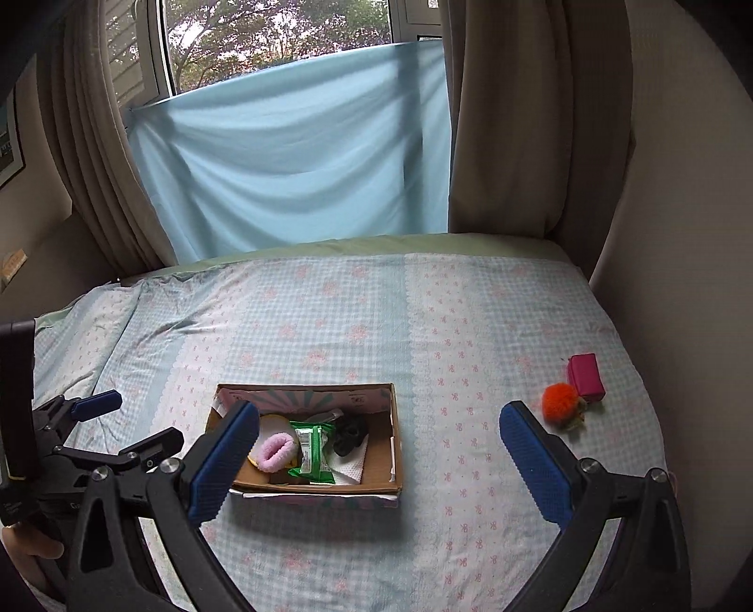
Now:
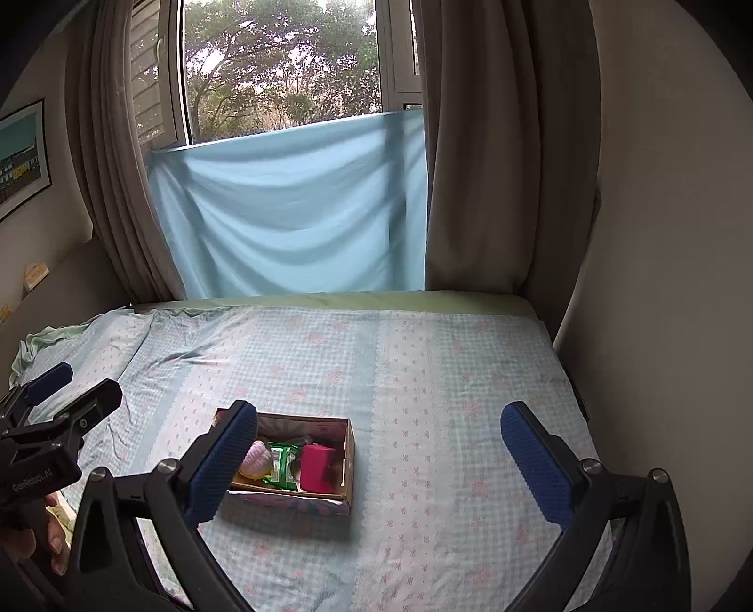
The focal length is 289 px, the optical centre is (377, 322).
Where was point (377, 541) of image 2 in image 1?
[436, 535]
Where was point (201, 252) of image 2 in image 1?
[191, 211]
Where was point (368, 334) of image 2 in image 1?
[393, 281]
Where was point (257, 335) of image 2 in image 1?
[260, 292]
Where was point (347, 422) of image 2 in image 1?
[390, 388]
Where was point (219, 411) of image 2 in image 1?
[220, 388]
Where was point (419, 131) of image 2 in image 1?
[436, 62]
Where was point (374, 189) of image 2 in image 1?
[387, 125]
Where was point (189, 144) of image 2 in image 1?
[173, 95]
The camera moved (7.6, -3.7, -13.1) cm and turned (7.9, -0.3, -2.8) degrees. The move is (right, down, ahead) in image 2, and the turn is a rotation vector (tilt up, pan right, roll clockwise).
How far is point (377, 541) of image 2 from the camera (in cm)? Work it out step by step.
Same point in image 1: (436, 535)
Lens distortion: too large to triangulate
Depth by eye ≈ 43.5 cm
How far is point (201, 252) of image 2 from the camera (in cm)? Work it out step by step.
Same point in image 1: (191, 211)
Lens distortion: too large to triangulate
Depth by eye ≈ 120.4 cm
